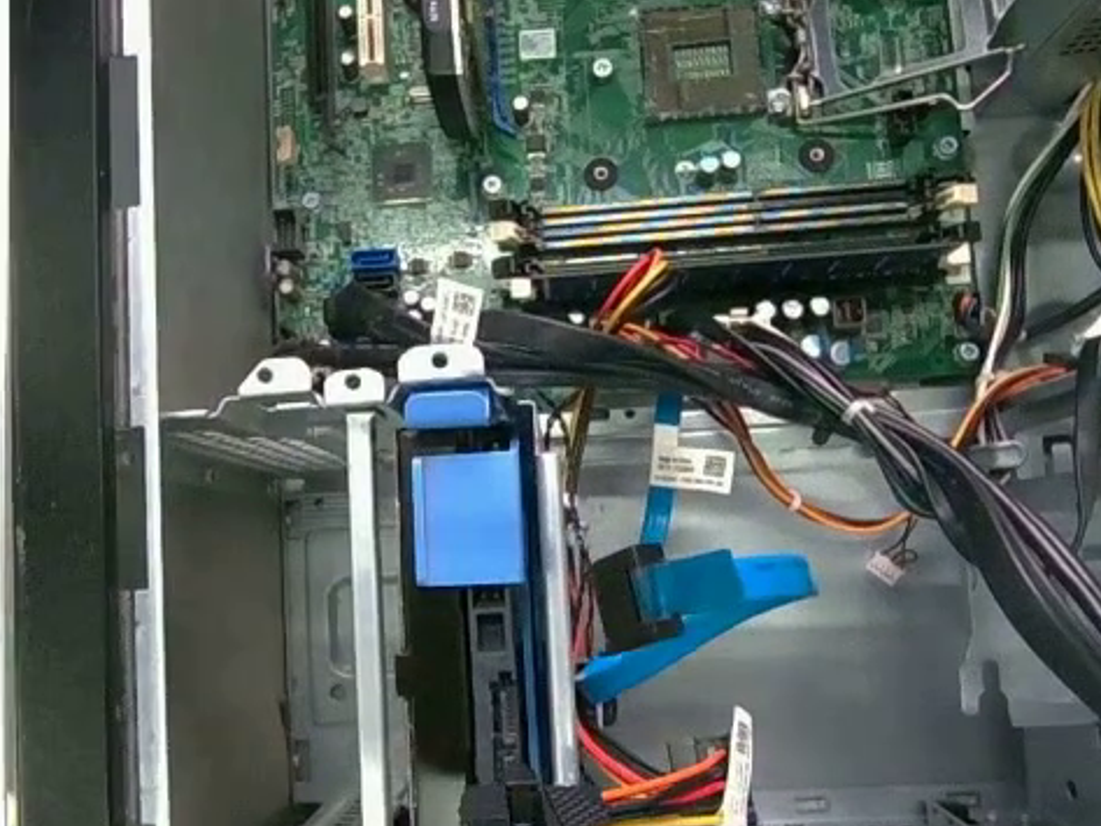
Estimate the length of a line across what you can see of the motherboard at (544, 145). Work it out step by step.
Real size ~ 24.3 cm
Opposite edges: (273, 145), (964, 145)
Apparent size = 964 - 273 = 691 px
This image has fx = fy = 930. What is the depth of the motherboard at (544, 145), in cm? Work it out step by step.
Depth = focal length * real size / apparent size = 930 * 24.3 / 691 = 32.7 cm
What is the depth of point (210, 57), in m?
0.277
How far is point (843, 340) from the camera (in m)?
0.309
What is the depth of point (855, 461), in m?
0.321
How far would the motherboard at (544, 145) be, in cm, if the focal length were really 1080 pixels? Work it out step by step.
Depth = focal length * real size / apparent size = 1080 * 24.3 / 691 = 38.0 cm
